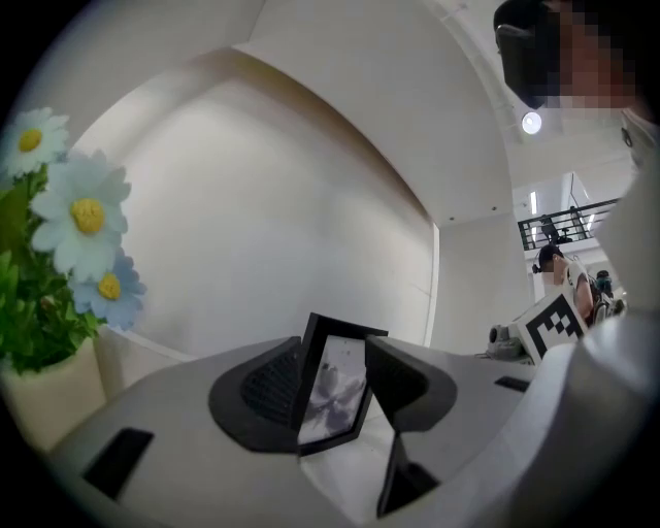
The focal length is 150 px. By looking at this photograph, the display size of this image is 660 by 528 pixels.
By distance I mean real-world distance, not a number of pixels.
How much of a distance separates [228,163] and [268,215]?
3.81 inches

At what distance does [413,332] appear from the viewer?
337 mm

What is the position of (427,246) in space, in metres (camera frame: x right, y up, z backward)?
(0.291, 0.050, -0.432)

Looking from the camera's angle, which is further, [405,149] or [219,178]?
[405,149]

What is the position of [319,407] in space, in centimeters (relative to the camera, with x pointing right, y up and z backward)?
(-1.3, -14.2, -11.9)

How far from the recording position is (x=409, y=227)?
387 mm

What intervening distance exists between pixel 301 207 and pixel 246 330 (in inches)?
7.16

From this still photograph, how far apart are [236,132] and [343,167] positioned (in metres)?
0.204

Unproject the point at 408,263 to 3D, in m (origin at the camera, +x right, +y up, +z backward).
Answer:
(0.187, 0.000, -0.359)

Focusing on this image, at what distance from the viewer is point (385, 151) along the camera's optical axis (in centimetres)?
29.0

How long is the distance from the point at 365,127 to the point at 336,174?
0.405ft

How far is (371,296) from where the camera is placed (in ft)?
0.902

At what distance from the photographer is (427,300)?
1.291 feet

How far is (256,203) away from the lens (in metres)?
0.186

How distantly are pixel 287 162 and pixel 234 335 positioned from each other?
25.7cm

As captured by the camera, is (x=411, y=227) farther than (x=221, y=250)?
Yes

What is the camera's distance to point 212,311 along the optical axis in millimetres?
142

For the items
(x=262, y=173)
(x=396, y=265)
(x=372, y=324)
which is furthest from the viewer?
(x=396, y=265)

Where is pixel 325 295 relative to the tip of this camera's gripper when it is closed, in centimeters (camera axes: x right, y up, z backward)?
(-1.8, 0.6, -11.4)

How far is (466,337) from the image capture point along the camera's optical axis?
28.4cm

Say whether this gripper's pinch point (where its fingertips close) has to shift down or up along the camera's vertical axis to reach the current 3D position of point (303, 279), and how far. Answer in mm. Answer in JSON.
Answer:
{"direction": "up", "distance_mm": 31}

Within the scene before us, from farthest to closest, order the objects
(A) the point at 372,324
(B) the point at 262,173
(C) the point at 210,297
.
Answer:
1. (A) the point at 372,324
2. (B) the point at 262,173
3. (C) the point at 210,297

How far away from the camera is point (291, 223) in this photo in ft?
0.691

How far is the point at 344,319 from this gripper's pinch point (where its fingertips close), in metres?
0.131

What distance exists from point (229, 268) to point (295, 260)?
0.084m

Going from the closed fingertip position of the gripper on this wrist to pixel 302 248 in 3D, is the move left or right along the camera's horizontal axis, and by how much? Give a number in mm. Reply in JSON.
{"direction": "left", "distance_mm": 50}
